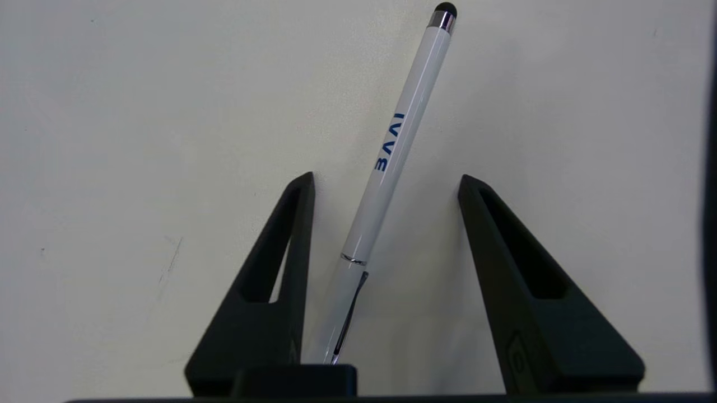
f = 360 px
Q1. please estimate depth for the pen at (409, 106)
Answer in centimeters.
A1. Around 11.2cm

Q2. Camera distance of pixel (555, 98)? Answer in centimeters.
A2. Around 11.4cm

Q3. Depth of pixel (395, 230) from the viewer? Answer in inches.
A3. Around 4.5in

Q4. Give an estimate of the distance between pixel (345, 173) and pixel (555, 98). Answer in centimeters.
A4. Around 7.1cm

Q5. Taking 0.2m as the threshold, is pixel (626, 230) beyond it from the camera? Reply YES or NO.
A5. NO

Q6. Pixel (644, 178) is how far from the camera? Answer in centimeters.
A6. Around 11.7cm

